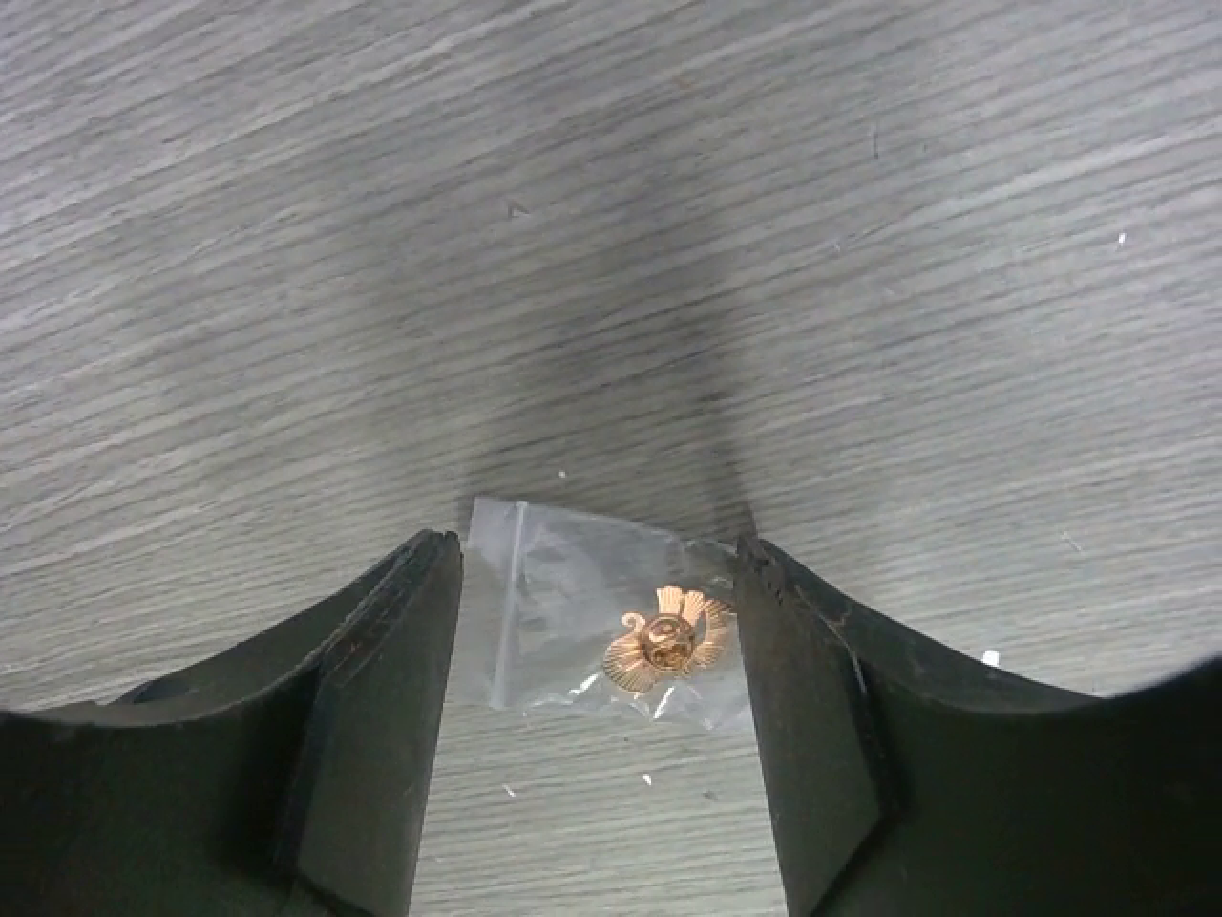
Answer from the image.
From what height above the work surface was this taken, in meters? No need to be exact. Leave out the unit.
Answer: 0.14
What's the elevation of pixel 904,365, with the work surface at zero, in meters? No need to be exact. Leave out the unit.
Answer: 0.00
